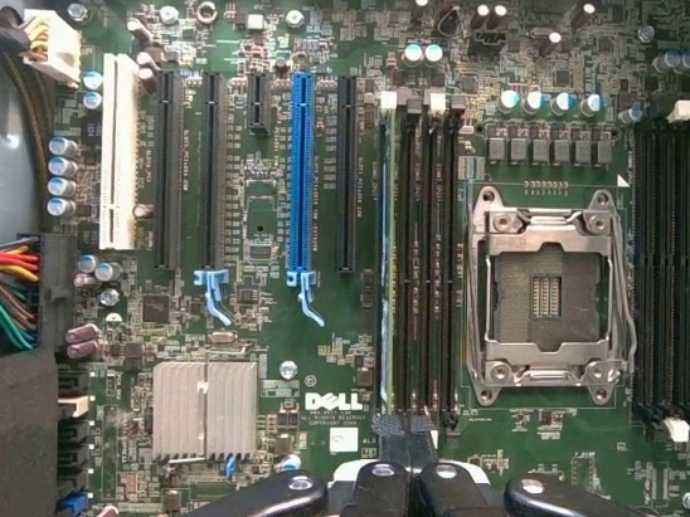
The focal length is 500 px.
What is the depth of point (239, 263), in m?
0.23
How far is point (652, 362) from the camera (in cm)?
24.1
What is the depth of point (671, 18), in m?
0.25
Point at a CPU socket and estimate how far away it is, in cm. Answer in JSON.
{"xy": [547, 282], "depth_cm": 23.8}
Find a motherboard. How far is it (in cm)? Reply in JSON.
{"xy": [350, 210], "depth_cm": 23.2}
